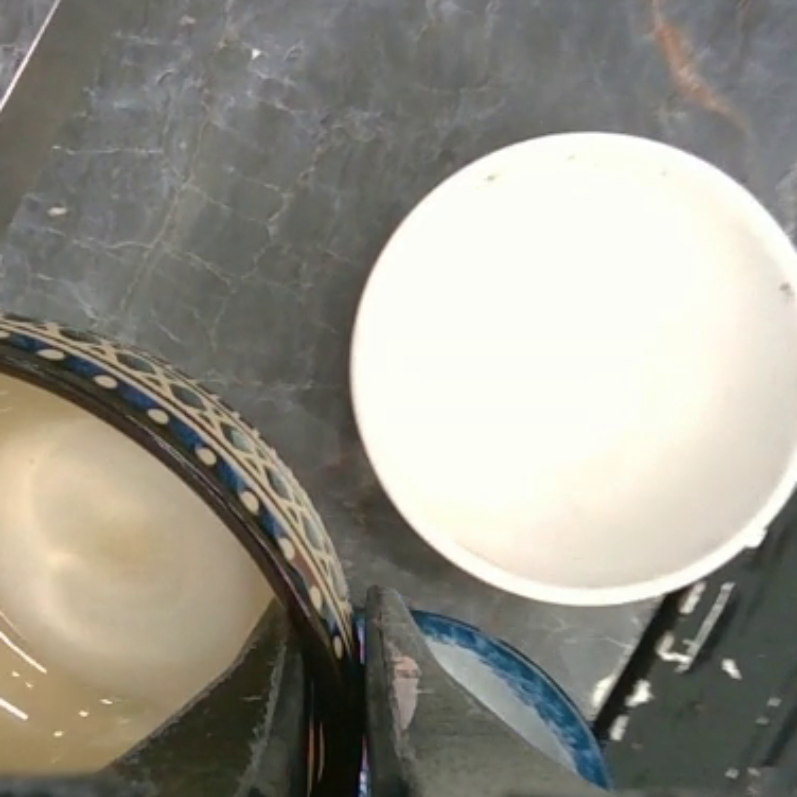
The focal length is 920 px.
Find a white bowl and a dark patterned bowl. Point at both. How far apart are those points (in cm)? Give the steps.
White bowl: at (594, 342), depth: about 25.9 cm
Dark patterned bowl: at (132, 391), depth: about 11.3 cm
Difference in the image plane: about 10.1 cm
Depth difference = 25.9 - 11.3 = 14.6 cm
Total distance = sqrt(difference in the image plane^2 + depth difference^2) = sqrt(10.1^2 + 14.6^2) = 17.8 cm
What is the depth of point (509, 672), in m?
0.23
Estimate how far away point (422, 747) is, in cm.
8.4
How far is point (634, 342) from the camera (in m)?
0.26
